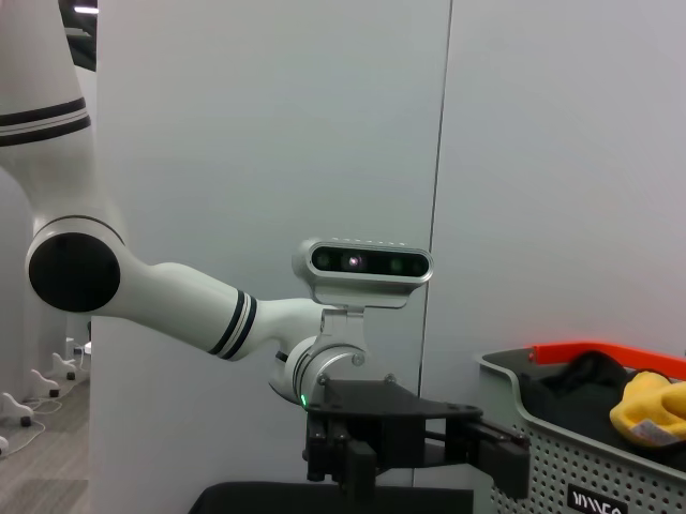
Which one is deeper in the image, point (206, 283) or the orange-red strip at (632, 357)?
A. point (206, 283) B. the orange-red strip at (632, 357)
B.
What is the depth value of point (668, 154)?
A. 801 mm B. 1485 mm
A.
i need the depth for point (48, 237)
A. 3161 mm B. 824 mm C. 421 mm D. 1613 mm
C.
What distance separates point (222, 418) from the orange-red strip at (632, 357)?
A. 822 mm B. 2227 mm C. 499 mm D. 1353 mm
C.
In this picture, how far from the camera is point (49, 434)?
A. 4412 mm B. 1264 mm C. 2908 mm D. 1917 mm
C.
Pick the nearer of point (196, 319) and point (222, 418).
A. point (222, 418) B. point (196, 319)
B.
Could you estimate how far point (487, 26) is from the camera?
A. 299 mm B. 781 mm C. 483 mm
B.
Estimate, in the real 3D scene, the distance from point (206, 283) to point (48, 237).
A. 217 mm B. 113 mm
B.
